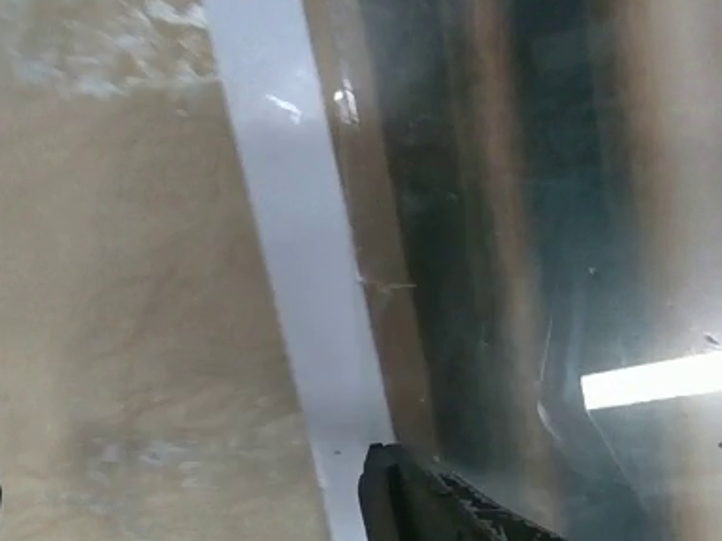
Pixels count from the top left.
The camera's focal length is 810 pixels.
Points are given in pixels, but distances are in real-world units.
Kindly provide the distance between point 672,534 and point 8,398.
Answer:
5.6 in.
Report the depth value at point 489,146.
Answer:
5.9 in.
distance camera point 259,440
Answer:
6.6 in.
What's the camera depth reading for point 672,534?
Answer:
6.5 in.
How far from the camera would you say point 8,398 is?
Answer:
6.8 in.
